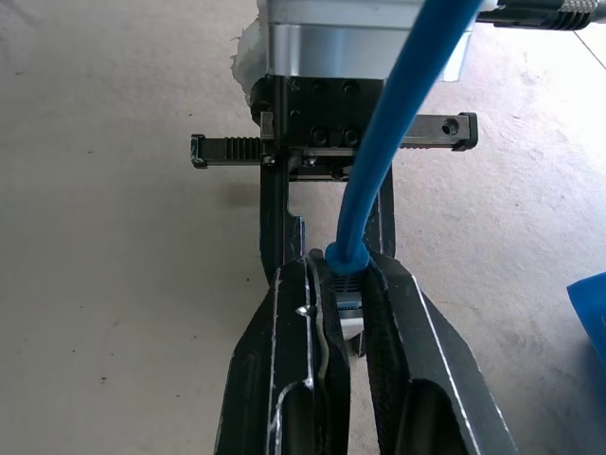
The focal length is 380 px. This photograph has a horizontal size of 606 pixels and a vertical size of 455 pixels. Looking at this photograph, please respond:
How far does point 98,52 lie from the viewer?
0.699 feet

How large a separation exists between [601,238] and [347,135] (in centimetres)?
13.2

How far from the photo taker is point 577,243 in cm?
16.2

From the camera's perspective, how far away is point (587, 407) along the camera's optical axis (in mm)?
132

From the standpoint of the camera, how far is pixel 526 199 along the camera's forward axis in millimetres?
174

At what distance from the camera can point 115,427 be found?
0.121 meters

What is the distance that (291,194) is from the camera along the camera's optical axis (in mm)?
168

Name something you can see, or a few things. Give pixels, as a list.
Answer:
- blue cable (398,124)

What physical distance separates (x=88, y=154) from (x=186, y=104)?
54 millimetres

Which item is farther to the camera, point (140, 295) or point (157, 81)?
point (157, 81)

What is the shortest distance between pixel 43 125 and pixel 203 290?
125 mm

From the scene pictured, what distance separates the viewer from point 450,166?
0.594 ft

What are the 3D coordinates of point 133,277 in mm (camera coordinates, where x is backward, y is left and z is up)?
(-146, 65, -20)

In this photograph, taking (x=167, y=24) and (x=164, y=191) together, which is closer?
(x=164, y=191)

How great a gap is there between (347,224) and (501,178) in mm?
136

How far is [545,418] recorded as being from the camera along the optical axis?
0.425ft

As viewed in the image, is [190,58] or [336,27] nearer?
[336,27]

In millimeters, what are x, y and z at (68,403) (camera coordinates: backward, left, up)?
(-123, 77, -59)
